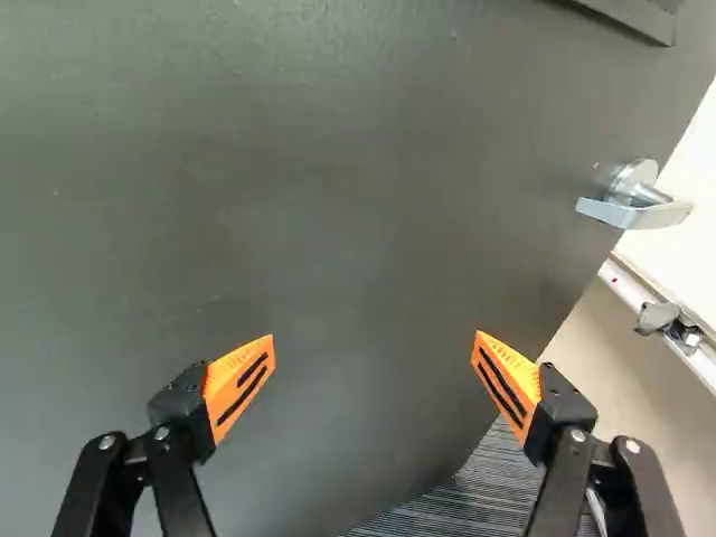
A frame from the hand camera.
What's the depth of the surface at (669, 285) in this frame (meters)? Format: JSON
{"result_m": 0.659}
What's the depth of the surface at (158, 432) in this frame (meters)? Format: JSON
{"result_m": 0.101}
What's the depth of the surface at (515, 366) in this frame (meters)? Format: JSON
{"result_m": 0.138}
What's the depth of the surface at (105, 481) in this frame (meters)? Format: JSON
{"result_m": 0.086}
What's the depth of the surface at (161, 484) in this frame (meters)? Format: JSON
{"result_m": 0.086}
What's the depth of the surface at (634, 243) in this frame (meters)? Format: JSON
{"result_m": 0.781}
